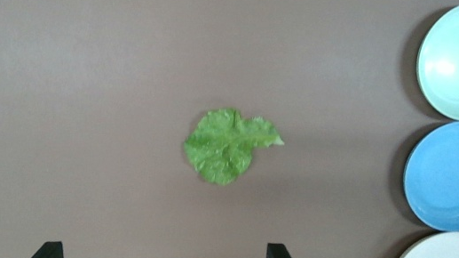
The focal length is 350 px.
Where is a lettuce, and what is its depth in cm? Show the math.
Position in the image: (217, 149)
Edges: (193, 166), (260, 117)
Size in the image = sqrt((260 - 193)**2 + (166 - 117)**2) = 83 px
Actual size ~ 14.4 cm
Distance from the camera = focal length * actual size / size in the image = 350 * 14.4 / 83 = 60.7 cm
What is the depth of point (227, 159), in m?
0.59
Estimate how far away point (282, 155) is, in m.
0.61
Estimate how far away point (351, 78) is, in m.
0.60
